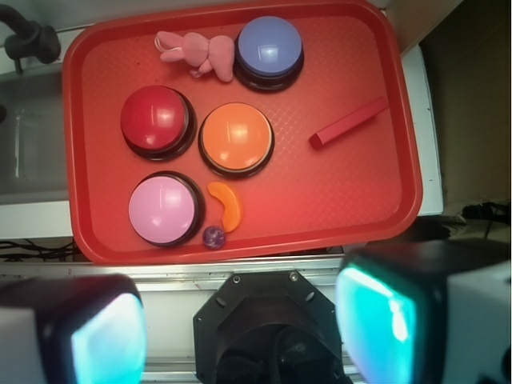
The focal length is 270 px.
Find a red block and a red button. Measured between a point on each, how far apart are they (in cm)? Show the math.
Red block: pixel (350, 123), depth ≈ 29.1 cm
Red button: pixel (156, 119), depth ≈ 28.3 cm
Difference in the image plane ≈ 21.3 cm
Depth difference = 29.1 − 28.3 = 0.8 cm
Straight-line distance = √(difference in the image plane² + depth difference²) = √(21.3² + 0.8²) = 21.3 cm
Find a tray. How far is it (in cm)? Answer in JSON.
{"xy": [360, 200], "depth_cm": 31.3}
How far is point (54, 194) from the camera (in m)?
0.313
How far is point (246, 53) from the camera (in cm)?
28.8
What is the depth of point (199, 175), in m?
0.313
